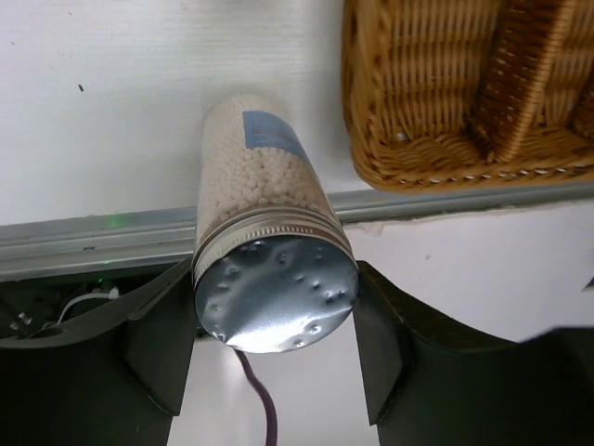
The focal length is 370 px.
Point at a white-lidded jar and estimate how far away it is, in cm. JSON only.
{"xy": [277, 278], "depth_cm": 11.8}
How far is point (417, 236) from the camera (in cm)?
33.4
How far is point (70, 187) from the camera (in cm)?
25.6
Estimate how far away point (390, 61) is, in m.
0.233
